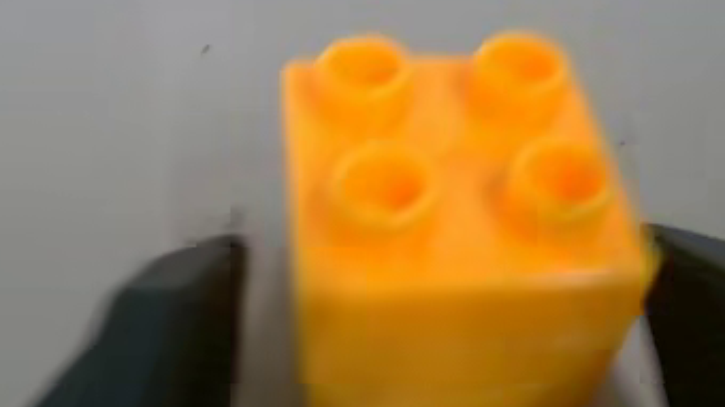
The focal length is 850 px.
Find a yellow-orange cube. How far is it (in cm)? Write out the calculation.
Location: (474, 261)
Endpoints: (293, 266), (642, 239)
Size in pixels = sqrt((642 - 293)^2 + (266 - 239)^2) = 350 px
Real size: about 3.2 cm
Depth = focal length * real size / size in pixels = 850 * 3.2 / 350 = 7.8 cm
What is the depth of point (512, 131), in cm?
8.6
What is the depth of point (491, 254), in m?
0.08
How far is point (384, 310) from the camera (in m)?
0.07
